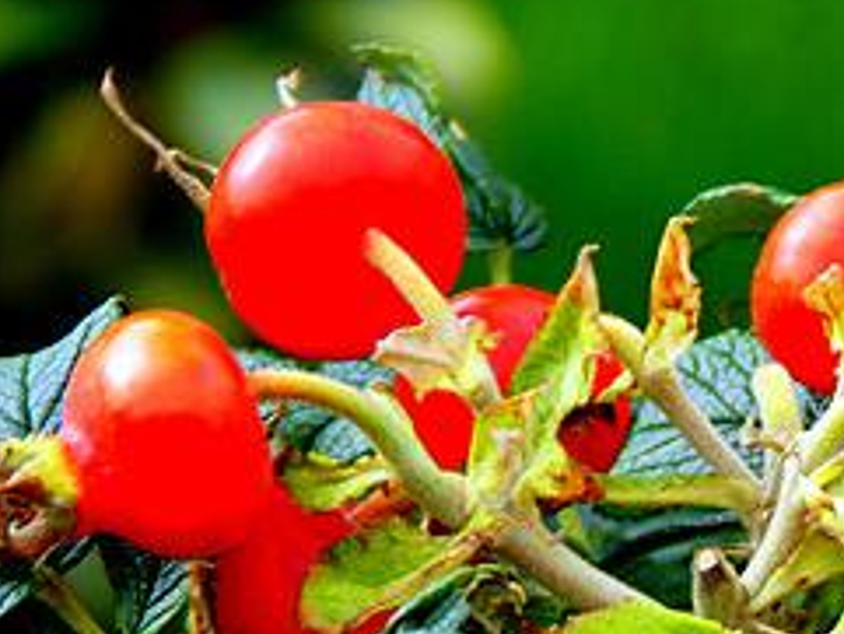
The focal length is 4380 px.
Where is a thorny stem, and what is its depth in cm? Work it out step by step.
Location: (450, 488)
Edges: (253, 373), (639, 600)
Size in pixels = sqrt((639 - 253)^2 + (600 - 373)^2) = 448 px
True size: about 4.0 cm
Depth = focal length * true size / size in pixels = 4380 * 4.0 / 448 = 39.1 cm
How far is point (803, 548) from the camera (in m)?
0.400
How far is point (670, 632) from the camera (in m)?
0.391
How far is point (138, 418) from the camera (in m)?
0.380
